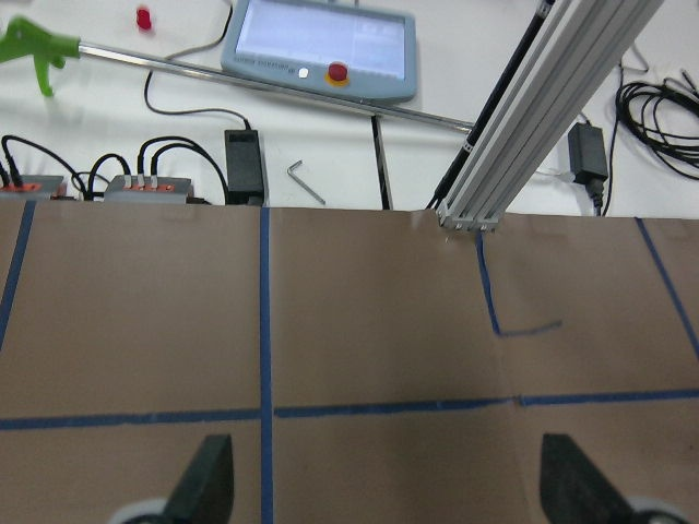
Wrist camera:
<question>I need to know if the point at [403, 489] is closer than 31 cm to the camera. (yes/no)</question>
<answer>No</answer>
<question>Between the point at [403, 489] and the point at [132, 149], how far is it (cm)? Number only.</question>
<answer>57.7</answer>
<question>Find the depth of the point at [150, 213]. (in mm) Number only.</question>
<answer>589</answer>
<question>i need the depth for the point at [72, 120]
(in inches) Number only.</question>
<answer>28.8</answer>
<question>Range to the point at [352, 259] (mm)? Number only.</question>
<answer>607</answer>
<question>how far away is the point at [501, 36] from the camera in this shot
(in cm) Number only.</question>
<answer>102.0</answer>
